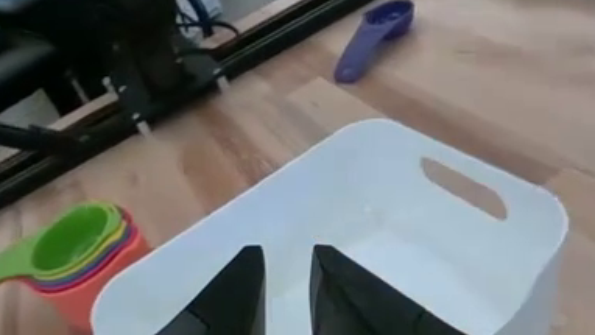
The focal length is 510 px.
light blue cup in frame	no
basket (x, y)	[360, 236]
